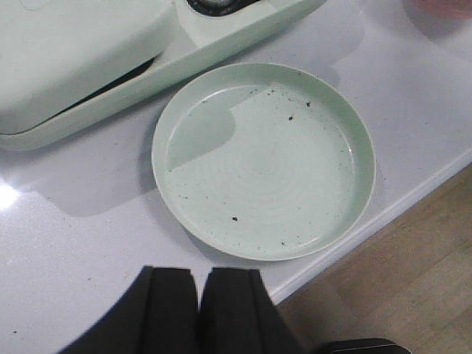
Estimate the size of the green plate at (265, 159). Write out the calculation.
Physical size ≈ 18.4 cm
Opposite edges: (152, 162), (374, 162)
Size in pixels = 374 − 152 = 222 px
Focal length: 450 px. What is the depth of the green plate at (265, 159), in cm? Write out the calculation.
Depth = focal length × physical size / size in pixels = 450 × 18.4 / 222 = 37.3 cm
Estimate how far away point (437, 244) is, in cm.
116.3
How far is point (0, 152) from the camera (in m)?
0.385
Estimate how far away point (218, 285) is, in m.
0.104
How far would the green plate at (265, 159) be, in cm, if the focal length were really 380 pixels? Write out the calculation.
Depth = focal length × physical size / size in pixels = 380 × 18.4 / 222 = 31.5 cm
